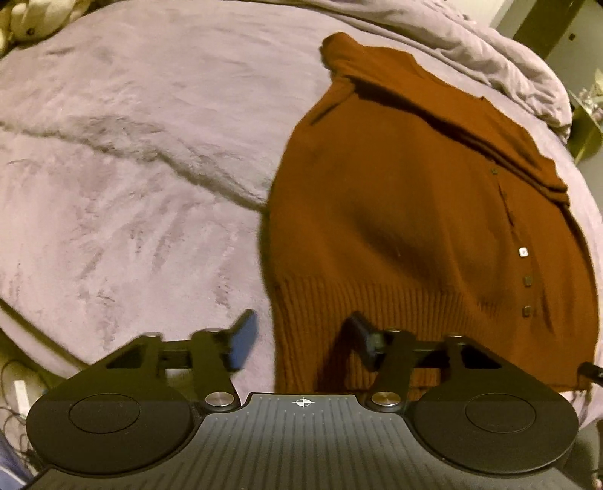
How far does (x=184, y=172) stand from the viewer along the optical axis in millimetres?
181

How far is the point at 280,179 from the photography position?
0.593ft

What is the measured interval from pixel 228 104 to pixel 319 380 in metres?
0.229

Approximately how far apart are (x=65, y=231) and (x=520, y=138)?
2.209 feet

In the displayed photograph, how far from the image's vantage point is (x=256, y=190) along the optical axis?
0.611ft

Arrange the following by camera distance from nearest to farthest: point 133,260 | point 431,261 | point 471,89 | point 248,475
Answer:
point 248,475 → point 133,260 → point 431,261 → point 471,89

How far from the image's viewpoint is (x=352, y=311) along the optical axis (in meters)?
0.153

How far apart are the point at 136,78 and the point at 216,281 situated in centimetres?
24.4

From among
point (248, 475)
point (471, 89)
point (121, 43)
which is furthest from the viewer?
point (471, 89)

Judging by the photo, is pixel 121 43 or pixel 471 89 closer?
pixel 121 43

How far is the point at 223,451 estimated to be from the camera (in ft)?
0.142

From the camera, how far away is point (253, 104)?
0.754 ft

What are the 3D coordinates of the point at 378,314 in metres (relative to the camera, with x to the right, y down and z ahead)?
(0.047, 0.041, 0.161)

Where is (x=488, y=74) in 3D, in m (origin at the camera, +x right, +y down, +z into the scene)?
(0.525, -0.479, 0.532)

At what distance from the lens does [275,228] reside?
0.545 ft

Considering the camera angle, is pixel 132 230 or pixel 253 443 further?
pixel 132 230

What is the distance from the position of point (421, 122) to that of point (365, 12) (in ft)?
1.457

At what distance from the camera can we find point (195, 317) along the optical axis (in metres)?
0.147

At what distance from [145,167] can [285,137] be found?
11.2cm

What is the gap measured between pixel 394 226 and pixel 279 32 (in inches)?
14.93

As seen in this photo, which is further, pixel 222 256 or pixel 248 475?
pixel 222 256

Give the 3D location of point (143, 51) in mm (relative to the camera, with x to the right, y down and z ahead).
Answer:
(-203, -254, 253)

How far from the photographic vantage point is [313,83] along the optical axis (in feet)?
0.911
